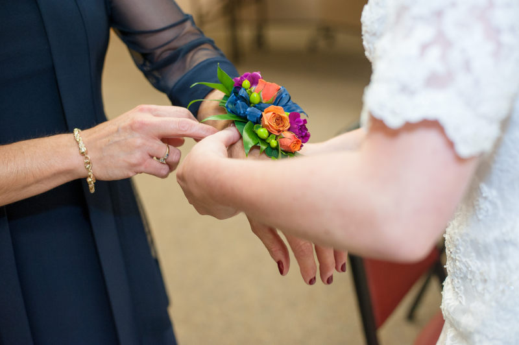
the depth at the floral corsage at <261, 113> in metres? Round it. Return JSON.
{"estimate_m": 0.75}
Could you estimate how far the gold chain bracelet at <86, 161> is from the camera in metres? Round it. Return JSON.
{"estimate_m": 0.74}
